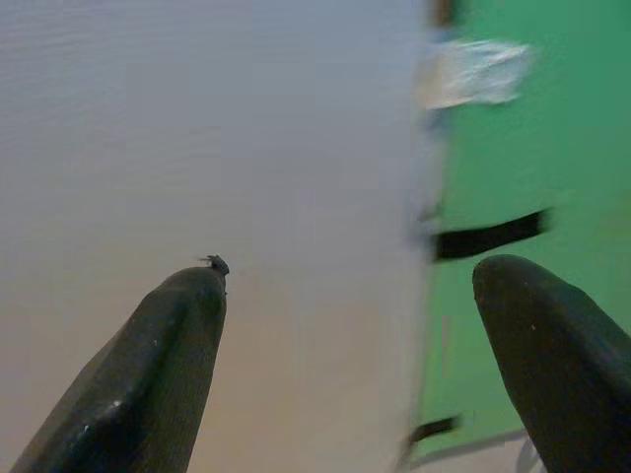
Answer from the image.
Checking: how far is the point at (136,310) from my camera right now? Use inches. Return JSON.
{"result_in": 2.8}

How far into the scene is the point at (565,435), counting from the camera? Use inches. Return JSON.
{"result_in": 2.6}

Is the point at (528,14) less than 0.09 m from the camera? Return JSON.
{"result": false}

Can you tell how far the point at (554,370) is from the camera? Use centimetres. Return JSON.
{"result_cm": 6.9}

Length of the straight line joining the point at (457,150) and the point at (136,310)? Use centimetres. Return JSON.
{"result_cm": 16.3}

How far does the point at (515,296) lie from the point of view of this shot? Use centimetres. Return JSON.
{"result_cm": 8.2}

